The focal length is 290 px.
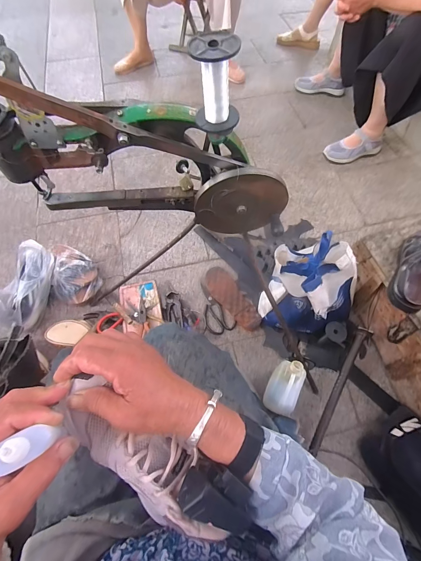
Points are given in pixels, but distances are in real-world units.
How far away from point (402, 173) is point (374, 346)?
2.425ft

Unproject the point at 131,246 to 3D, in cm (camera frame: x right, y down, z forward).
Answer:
(-28.4, -12.4, 105.9)

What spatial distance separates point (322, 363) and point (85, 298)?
758 mm

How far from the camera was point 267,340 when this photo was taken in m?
0.88

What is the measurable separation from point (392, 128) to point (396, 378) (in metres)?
1.11

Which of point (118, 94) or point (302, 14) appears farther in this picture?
point (302, 14)

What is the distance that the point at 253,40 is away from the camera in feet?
5.47

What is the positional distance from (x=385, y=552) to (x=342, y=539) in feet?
0.12

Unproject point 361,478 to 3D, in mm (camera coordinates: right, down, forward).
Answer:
(381, 501, 740)

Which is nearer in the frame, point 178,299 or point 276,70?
point 178,299

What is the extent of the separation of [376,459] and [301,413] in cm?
18.8

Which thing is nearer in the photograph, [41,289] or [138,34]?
[41,289]

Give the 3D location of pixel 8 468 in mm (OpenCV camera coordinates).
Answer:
(-146, 136, 211)

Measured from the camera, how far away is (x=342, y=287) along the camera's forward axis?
0.70 meters

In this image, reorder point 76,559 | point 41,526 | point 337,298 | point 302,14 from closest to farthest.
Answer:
point 76,559 < point 41,526 < point 337,298 < point 302,14

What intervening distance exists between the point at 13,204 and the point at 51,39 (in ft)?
4.28

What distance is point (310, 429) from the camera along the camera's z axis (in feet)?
2.53

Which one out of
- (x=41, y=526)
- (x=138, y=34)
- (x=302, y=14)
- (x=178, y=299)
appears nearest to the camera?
(x=41, y=526)

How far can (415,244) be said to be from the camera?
2.330 feet

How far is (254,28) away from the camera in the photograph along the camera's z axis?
1759mm

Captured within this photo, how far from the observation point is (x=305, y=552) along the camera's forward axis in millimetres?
237

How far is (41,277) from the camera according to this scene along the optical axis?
93.0 centimetres

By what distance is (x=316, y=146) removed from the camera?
50.05 inches
